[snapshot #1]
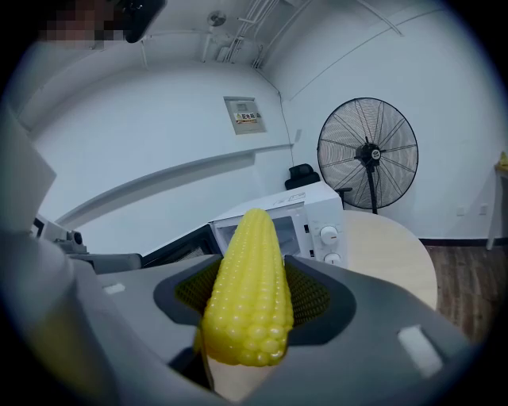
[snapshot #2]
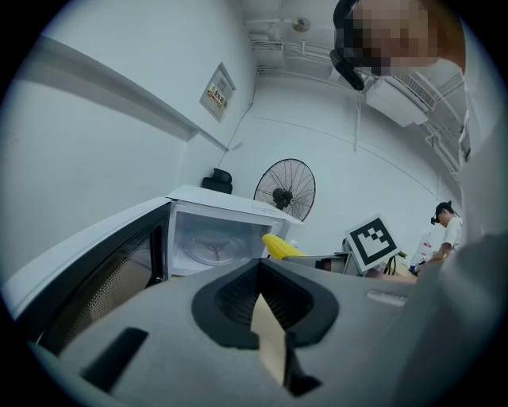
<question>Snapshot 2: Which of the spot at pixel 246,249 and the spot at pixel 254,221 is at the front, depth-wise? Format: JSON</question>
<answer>{"value": "spot at pixel 254,221"}</answer>
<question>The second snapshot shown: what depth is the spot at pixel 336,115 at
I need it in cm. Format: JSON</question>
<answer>{"value_cm": 138.4}</answer>
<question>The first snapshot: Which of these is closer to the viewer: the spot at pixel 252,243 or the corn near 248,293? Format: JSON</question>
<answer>{"value": "corn near 248,293"}</answer>
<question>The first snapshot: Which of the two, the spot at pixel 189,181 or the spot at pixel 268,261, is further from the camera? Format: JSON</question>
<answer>{"value": "spot at pixel 189,181"}</answer>
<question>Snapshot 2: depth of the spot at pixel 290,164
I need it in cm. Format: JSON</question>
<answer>{"value_cm": 105.2}</answer>
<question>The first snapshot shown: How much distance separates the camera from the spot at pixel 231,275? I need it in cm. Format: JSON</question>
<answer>{"value_cm": 6.8}</answer>
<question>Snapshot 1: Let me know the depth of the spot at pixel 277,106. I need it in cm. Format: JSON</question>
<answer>{"value_cm": 149.0}</answer>
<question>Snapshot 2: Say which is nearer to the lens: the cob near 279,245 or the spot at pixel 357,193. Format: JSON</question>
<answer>{"value": "cob near 279,245"}</answer>
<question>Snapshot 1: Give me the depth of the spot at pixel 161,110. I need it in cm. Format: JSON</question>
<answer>{"value_cm": 86.4}</answer>
